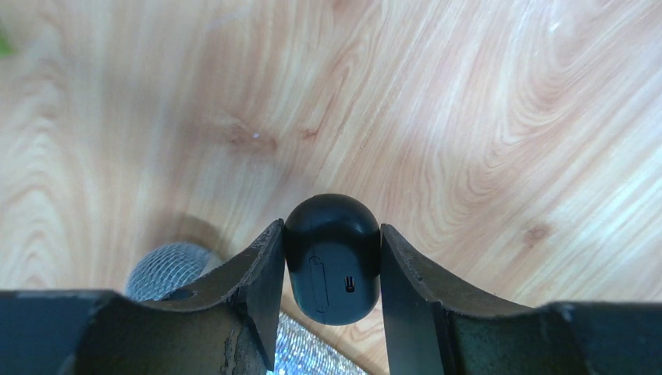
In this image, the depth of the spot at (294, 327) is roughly 8 in.
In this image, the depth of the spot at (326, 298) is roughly 5 in.
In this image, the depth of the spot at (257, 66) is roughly 6 in.
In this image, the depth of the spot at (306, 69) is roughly 6 in.
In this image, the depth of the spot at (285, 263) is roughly 5 in.
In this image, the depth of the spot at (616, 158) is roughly 7 in.
